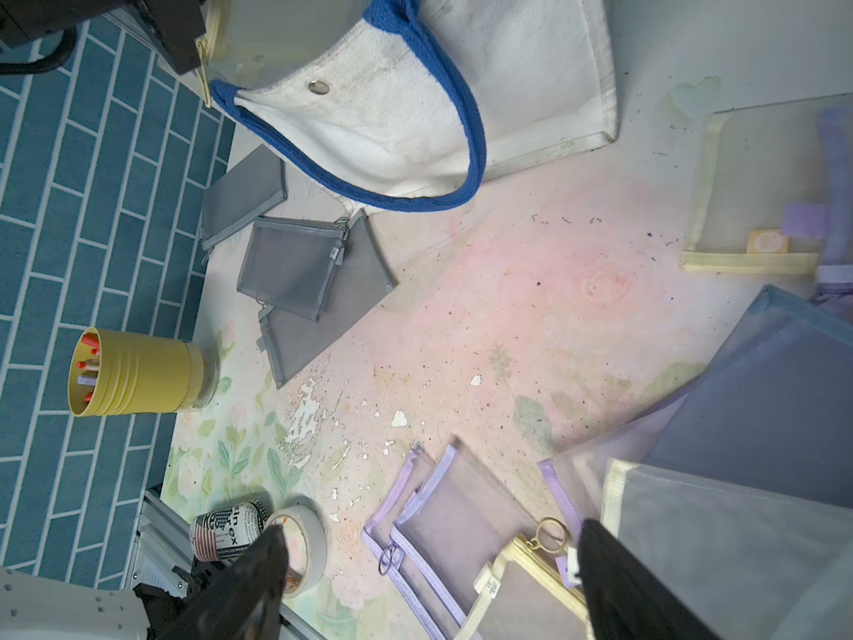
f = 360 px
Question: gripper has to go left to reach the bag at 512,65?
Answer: No

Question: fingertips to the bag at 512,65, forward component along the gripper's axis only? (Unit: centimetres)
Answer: 22.7

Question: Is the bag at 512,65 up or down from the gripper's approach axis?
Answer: up

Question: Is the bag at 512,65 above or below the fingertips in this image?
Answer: Above

